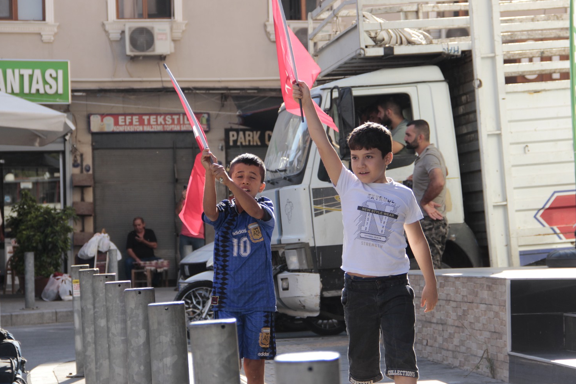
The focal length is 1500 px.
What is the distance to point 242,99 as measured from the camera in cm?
3220

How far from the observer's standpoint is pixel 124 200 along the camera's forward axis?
3130 cm

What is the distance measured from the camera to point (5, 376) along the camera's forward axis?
936 centimetres

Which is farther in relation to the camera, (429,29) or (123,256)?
(123,256)

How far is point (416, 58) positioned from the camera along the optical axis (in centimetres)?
1538

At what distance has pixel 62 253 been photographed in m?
24.6

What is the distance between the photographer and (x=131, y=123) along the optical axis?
31.3 meters

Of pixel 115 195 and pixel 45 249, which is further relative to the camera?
pixel 115 195

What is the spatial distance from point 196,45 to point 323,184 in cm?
1763

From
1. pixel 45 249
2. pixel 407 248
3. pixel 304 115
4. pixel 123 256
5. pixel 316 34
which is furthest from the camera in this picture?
pixel 123 256

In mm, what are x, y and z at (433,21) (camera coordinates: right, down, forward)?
(1429, -1679, 14778)

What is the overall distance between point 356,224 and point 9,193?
23857 millimetres

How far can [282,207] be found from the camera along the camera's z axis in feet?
49.6

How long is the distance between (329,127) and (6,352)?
5.74 m

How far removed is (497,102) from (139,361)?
7410 millimetres

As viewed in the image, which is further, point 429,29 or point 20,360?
point 429,29

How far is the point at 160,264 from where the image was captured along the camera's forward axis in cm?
2890

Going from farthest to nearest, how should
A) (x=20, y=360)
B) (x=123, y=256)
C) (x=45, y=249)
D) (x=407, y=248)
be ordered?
(x=123, y=256)
(x=45, y=249)
(x=407, y=248)
(x=20, y=360)

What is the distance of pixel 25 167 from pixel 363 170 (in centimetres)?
2387

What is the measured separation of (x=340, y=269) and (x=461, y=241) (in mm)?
1223

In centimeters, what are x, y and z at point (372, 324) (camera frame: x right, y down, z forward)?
(42, 66, 748)

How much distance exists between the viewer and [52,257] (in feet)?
80.0

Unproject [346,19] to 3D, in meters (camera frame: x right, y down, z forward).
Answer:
(1.20, -3.53, 30.75)
